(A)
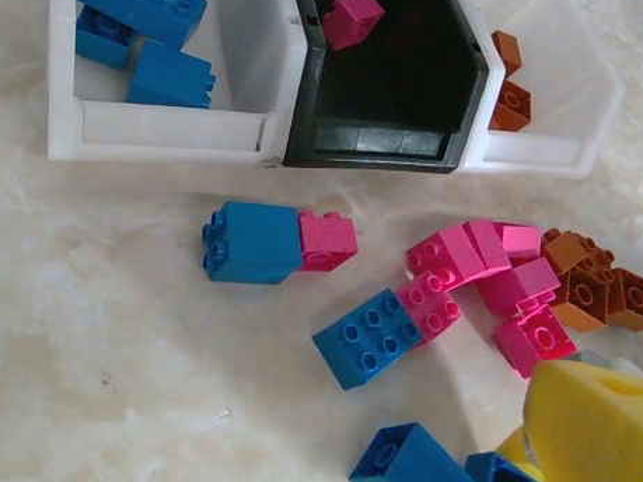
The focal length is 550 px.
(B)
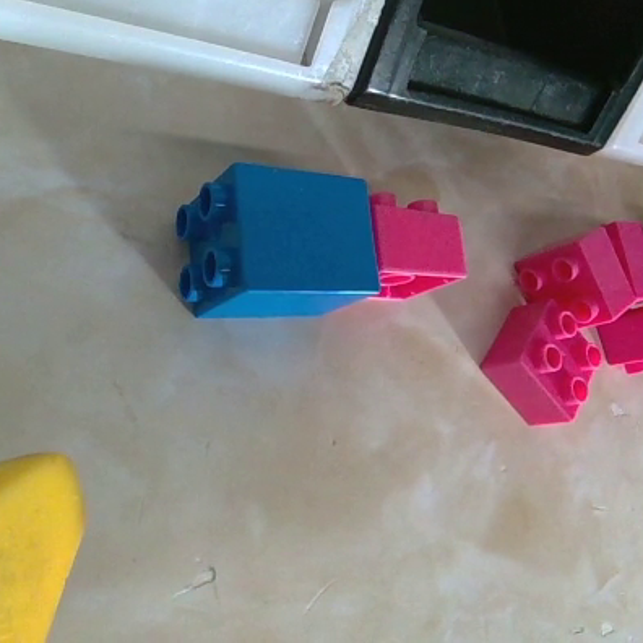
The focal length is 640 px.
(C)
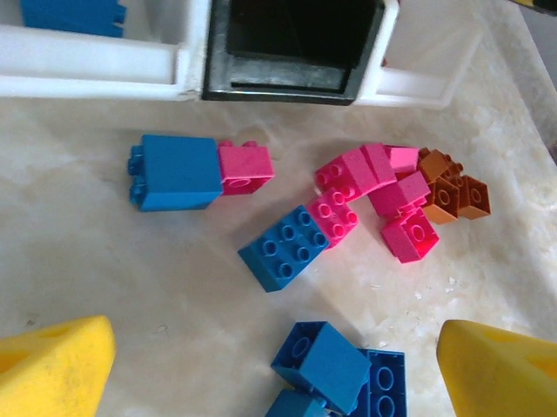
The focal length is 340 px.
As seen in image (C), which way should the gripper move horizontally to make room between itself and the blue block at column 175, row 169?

right

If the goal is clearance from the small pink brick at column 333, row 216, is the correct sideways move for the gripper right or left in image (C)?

left

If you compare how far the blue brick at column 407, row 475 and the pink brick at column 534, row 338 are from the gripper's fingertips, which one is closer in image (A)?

blue brick

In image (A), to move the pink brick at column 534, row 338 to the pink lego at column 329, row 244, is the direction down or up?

up

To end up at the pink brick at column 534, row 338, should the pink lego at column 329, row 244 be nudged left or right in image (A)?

right

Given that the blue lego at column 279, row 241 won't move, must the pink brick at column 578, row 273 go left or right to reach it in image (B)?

left

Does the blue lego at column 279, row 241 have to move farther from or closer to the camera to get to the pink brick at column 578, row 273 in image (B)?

farther

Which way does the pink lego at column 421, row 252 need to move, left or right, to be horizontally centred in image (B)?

left

